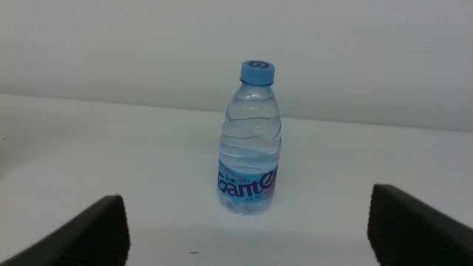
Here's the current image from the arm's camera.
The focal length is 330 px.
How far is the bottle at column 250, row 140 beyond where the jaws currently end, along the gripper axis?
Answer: ~20.6 cm
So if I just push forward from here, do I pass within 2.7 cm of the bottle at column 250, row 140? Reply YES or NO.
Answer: NO
